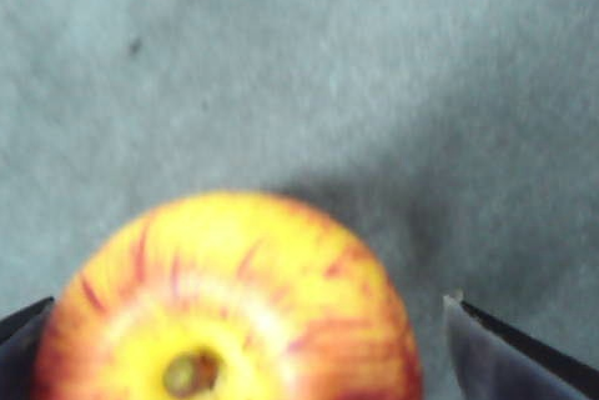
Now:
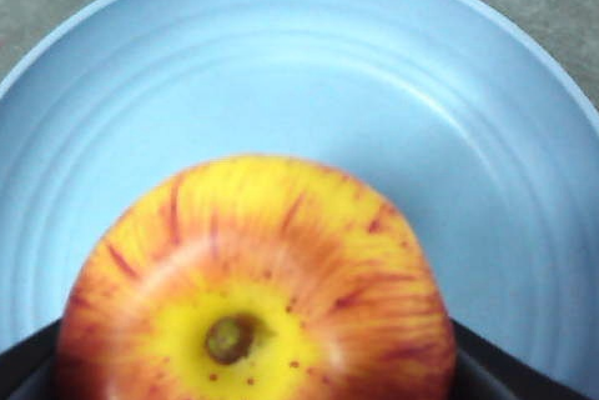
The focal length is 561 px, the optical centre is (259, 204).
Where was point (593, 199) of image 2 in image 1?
out of view
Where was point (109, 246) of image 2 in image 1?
moved
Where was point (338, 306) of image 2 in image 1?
moved
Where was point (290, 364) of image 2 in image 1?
moved
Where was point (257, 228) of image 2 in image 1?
moved
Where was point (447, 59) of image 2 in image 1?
out of view
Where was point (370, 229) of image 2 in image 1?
moved
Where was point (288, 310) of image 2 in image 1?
moved
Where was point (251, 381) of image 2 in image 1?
moved
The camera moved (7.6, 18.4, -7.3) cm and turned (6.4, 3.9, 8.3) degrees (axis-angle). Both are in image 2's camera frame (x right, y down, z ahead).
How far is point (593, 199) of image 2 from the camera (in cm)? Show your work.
Same point in image 1: out of view, so can't triangulate
Depth by eye ≈ 16.3 cm
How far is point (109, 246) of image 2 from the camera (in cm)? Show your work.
Same point in image 1: it moved, so can't triangulate
Depth by eye ≈ 9.2 cm
